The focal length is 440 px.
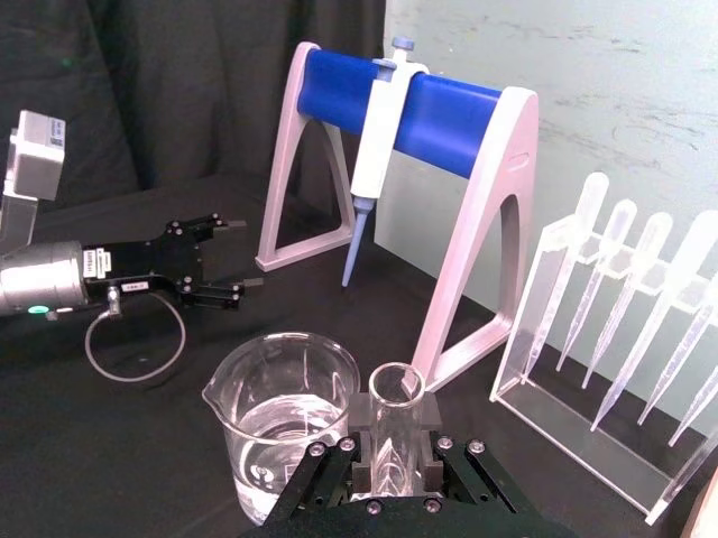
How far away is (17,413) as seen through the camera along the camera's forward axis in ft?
1.275

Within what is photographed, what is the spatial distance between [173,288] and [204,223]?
0.270ft

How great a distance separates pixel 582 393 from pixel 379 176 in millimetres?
297

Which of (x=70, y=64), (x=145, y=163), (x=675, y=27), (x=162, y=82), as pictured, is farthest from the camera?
(x=145, y=163)

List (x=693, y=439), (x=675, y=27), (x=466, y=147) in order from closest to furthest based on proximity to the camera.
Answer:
(x=466, y=147)
(x=693, y=439)
(x=675, y=27)

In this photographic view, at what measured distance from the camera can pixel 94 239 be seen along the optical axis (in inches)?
25.45

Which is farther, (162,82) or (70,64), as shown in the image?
(162,82)

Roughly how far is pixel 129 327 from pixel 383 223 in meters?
0.705

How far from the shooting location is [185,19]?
0.702 m

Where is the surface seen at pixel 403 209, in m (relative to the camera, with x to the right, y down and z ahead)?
(0.104, -0.140, 1.020)

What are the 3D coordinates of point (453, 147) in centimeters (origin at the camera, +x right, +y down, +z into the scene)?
(7.9, -10.1, 36.4)

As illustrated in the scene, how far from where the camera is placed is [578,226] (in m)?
0.320

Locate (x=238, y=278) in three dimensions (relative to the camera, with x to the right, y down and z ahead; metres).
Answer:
(-0.157, 0.011, 0.579)

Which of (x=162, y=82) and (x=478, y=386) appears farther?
(x=162, y=82)

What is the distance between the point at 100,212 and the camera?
71.4 centimetres

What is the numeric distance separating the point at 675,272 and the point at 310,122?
2.464 feet

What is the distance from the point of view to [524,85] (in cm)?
71.0

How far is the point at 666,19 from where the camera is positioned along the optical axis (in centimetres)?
55.1

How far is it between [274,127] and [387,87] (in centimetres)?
54.4

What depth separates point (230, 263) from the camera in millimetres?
606

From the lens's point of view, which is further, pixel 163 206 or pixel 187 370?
pixel 163 206

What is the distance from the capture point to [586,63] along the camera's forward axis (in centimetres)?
63.4

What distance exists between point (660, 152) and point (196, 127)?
2.440 feet
